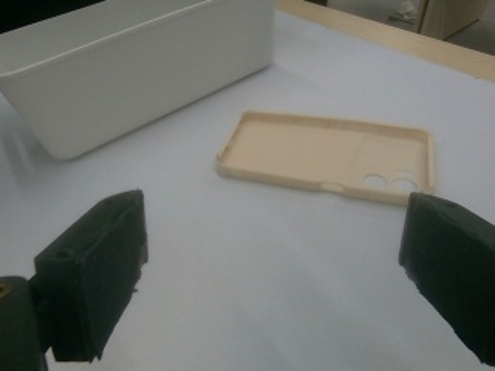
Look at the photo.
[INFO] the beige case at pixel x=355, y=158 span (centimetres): 16.9
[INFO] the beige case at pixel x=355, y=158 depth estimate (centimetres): 27.7
